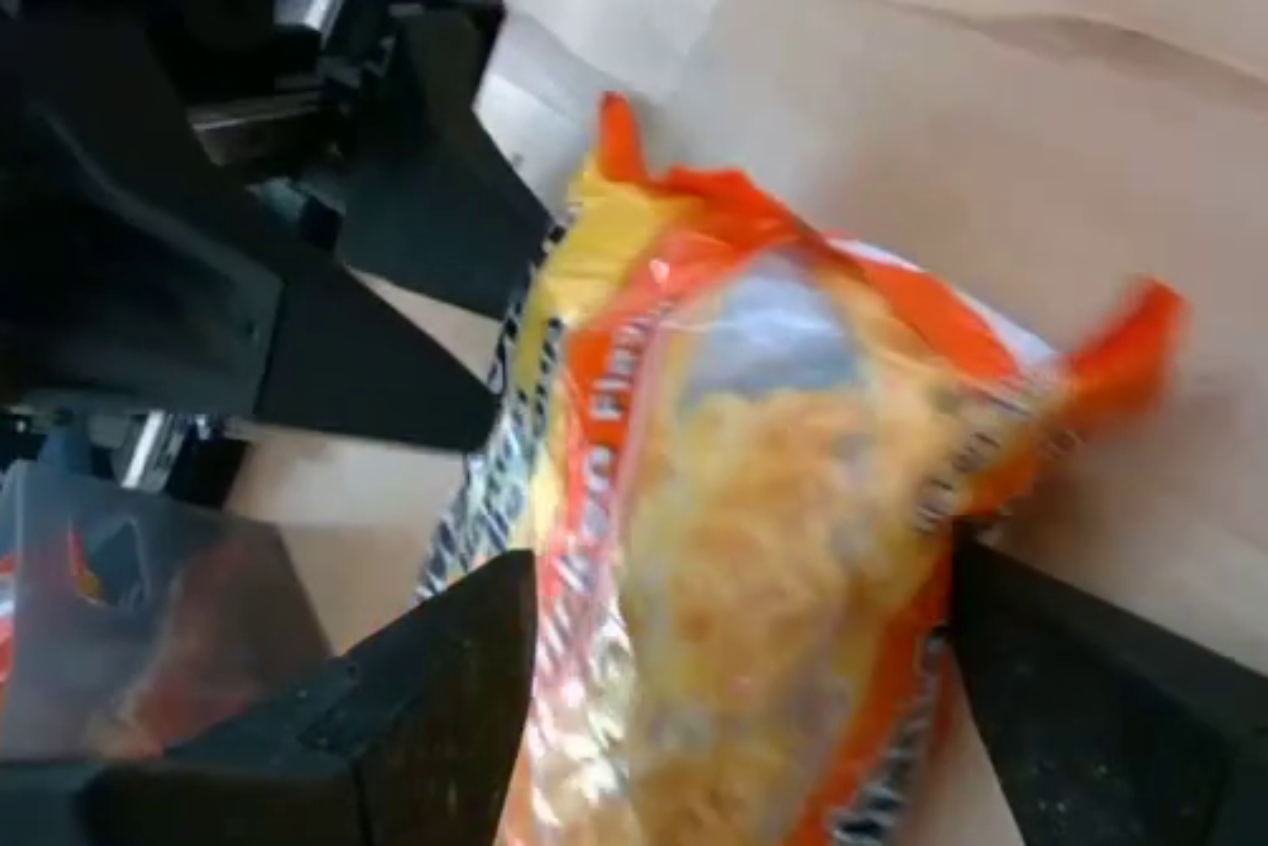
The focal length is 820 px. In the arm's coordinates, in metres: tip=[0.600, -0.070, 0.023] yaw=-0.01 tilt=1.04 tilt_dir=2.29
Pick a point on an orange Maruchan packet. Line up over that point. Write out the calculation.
Orange Maruchan packet: at (779, 407)
Spot straight below the gripper: (745, 586)
Error right in the picture ≈ 0.013 m
Error up in the picture ≈ 0.020 m
Picture right, in the arm's axes = (cos(yaw), sin(yaw)) = (cos(-0.01), sin(-0.01)) = (1.000, -0.010)
Picture up, in the arm's axes = (-sin(yaw), cos(yaw)) = (0.010, 1.000)
Move = error right × picture right + error up × picture up = 0.013 × (1.000, -0.010) + 0.020 × (0.010, 1.000) = (0.013, 0.020) m
New position = tip + move = (0.600, -0.070) + (0.013, 0.020) = (0.613, -0.050) m
Distance to move = √(0.013² + 0.020²) = 0.024 m
Lined up before moving (within 0.02 m)? 0.024 ≥ 0.02, so no
